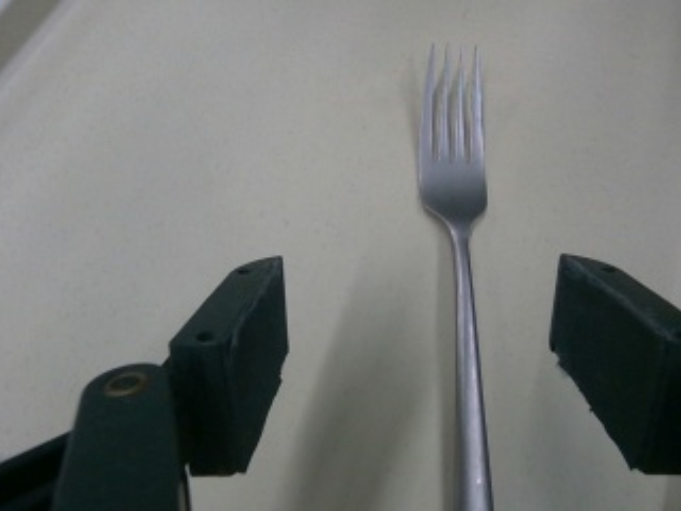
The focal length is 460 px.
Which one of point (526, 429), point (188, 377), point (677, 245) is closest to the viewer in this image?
point (188, 377)

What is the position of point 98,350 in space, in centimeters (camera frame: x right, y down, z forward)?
(-7.2, 2.8, 14.5)

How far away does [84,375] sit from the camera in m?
0.143

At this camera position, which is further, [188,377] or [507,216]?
[507,216]

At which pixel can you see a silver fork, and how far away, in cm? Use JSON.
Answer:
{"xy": [454, 179], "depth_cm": 16.2}

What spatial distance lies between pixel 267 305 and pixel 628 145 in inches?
6.31

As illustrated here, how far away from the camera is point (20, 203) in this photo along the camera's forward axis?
0.160 meters

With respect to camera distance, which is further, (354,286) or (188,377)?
(354,286)

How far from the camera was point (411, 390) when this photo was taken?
142 millimetres

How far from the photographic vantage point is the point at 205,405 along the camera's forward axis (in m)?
0.069

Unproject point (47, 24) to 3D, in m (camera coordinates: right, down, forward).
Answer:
(-0.107, -0.085, 0.179)

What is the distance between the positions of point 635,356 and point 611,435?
0.053ft

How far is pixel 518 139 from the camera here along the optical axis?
170mm

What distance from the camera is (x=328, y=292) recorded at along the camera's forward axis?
5.96 inches

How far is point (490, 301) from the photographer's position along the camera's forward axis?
15.1 centimetres

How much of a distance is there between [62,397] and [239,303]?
3.70 inches

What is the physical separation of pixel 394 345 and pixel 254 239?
0.190 feet

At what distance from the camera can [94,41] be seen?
0.589 ft
